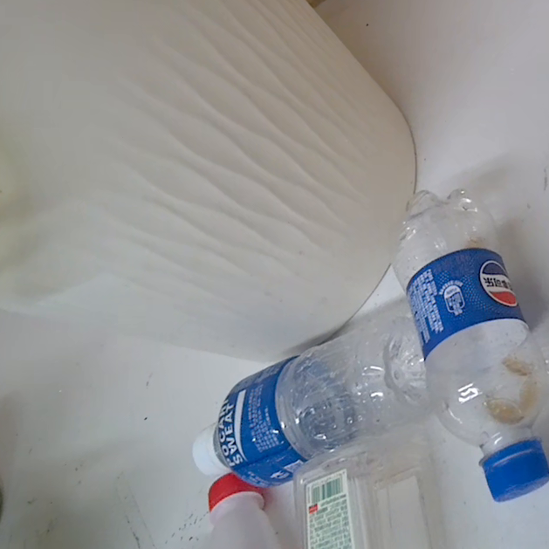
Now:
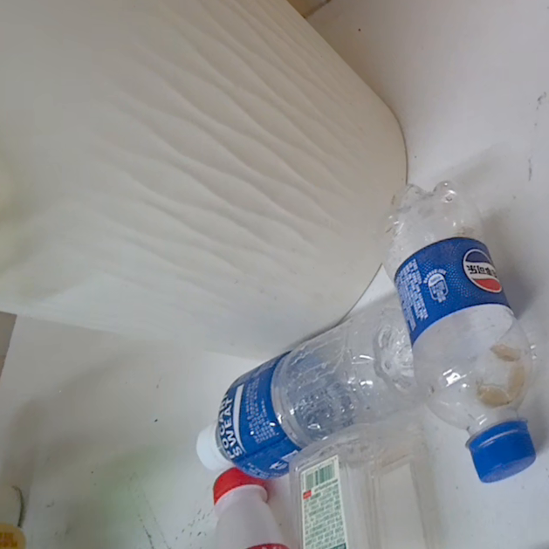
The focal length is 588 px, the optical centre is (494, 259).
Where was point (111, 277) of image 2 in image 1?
[114, 278]
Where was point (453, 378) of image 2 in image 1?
[469, 395]
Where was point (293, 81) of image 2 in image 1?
[307, 79]
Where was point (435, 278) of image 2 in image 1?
[451, 290]
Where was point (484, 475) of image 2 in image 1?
[498, 495]
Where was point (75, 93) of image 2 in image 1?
[87, 88]
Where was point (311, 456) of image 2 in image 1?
[316, 468]
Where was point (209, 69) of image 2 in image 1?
[225, 65]
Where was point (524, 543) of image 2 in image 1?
out of view
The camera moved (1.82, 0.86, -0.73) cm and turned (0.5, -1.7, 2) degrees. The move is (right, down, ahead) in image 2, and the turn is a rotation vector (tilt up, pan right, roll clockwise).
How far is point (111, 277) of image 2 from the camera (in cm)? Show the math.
In image 1: (114, 278)
Lens distortion: small
With the camera's turn undone = (114, 278) rotated by (-0.5, 1.7, -2) degrees = (139, 295)
Parallax in x = 139 − 111 = 28 px
Pixels from centre = 139 − 494 = -355 px
Depth = (focal length × move right − pixels from centre × move ahead) ÷ parallax = (588 × 1.82 − (-355) × (-0.73)) ÷ 28 = (1070.16 − 259.15) ÷ 28 = 811.01 ÷ 28 = 29.0 cm
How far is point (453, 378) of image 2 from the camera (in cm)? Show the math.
In image 1: (469, 395)
Lens distortion: small, but non-square pixels can throw off triangulation
Estimated depth ≈ 28.6 cm
